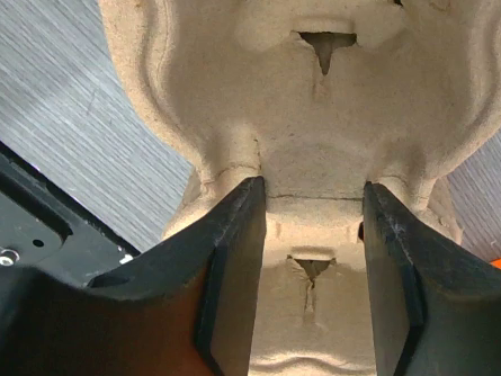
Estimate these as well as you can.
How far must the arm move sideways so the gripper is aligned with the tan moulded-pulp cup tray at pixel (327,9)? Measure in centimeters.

Right: 0.5 cm.

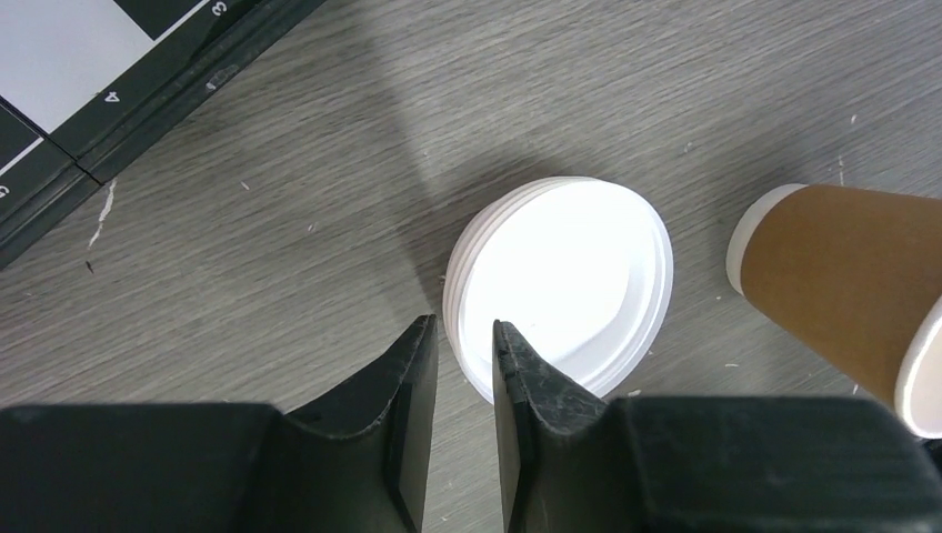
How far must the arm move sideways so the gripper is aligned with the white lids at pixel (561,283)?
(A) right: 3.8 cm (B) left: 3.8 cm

A

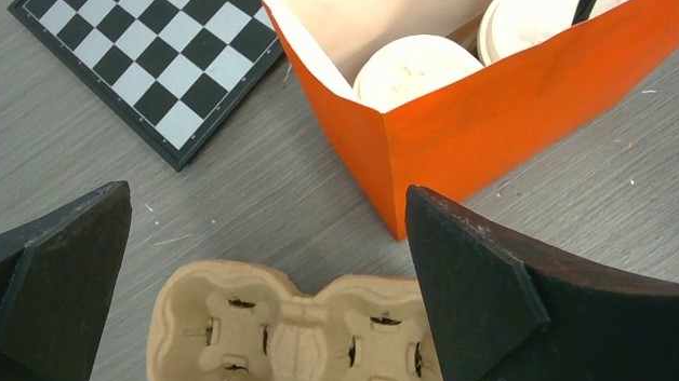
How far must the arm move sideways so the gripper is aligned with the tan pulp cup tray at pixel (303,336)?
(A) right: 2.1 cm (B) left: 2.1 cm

A

